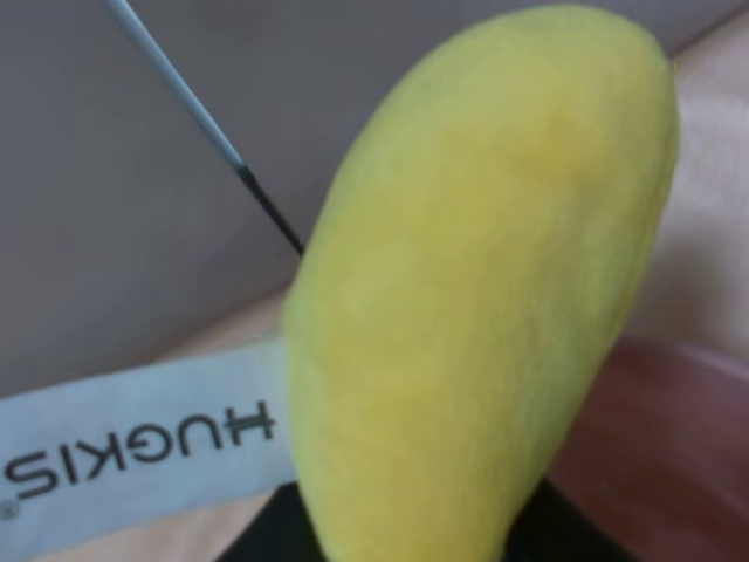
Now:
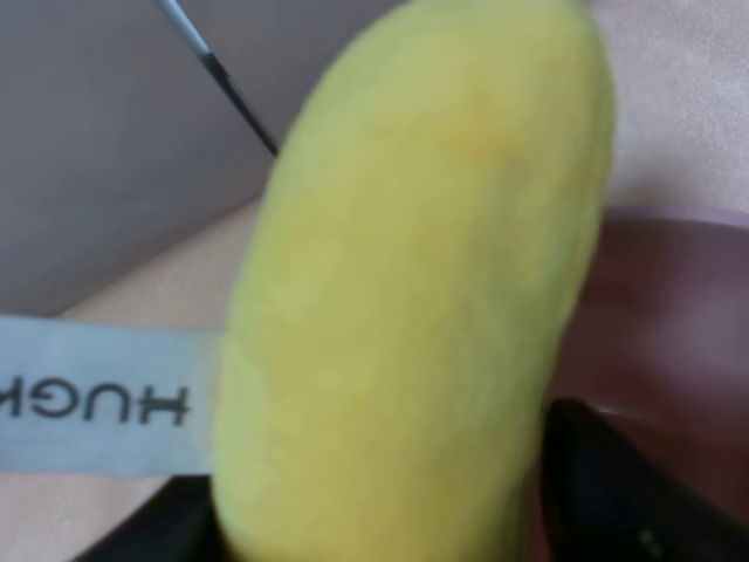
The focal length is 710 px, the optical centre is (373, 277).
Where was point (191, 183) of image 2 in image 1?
[222, 275]
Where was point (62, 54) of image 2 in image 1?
[120, 171]
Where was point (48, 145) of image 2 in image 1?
[100, 245]
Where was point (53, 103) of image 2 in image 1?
[107, 210]
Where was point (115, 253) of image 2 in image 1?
[151, 338]
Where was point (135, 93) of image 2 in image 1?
[179, 200]
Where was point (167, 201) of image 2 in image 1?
[200, 292]
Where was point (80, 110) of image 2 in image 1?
[130, 216]
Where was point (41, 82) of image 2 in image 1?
[99, 194]
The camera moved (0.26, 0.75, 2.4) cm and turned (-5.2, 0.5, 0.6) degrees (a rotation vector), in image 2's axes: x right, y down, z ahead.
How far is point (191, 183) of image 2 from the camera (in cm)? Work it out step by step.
Same point in image 1: (222, 275)
Lens distortion: small
Corrected for the turn = (222, 275) rotated by (5.2, -0.5, -0.6) degrees = (214, 212)
Shift in y = 212 - 183 = 29 px
Pixels from centre = 212 - 277 = -65 px
Depth = (focal length × move down - pixels from centre × move ahead) / shift = (710 × 0.75 - (-65) × 2.4) / 29 = (532.5 - (-156)) / 29 = 688.5 / 29 = 23.7 cm
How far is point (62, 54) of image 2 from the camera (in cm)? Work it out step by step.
Same point in image 1: (120, 171)
Lens distortion: small
Corrected for the turn = (120, 171) rotated by (5.2, -0.5, -0.6) degrees = (107, 106)
Shift in y = 106 - 54 = 52 px
Pixels from centre = 106 - 277 = -171 px
Depth = (focal length × move down - pixels from centre × move ahead) / shift = (710 × 0.75 - (-171) × 2.4) / 52 = (532.5 - (-410.4)) / 52 = 942.9 / 52 = 18.1 cm
